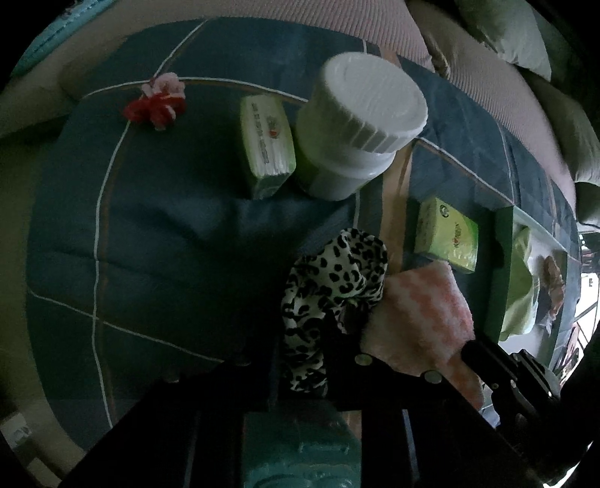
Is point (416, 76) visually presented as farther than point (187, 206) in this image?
Yes

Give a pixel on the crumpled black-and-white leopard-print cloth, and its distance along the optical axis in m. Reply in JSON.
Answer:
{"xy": [333, 277], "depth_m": 0.109}

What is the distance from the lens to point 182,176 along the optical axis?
130mm

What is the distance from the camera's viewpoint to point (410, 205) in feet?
0.51

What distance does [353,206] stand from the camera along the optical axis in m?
0.15

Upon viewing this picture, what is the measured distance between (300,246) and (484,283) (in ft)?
0.61

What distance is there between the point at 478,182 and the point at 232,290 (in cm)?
24.4

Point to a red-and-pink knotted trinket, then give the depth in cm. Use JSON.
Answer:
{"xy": [157, 101], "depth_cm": 10.4}

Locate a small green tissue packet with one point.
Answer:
(268,144)

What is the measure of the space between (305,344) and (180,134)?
0.15m

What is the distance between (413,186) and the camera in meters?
0.15

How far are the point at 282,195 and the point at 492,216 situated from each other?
0.21 meters

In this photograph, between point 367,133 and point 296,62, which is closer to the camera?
point 367,133

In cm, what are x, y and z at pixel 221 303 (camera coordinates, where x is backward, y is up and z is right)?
(-13.5, -2.8, -4.8)

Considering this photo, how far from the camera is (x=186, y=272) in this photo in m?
0.13

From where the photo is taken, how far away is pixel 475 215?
16.8cm

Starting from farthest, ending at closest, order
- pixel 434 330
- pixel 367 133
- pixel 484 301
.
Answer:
1. pixel 484 301
2. pixel 434 330
3. pixel 367 133

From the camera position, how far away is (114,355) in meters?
0.12

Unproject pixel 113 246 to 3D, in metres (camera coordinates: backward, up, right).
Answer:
(-0.119, 0.008, -0.126)

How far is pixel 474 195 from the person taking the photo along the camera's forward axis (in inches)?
6.63
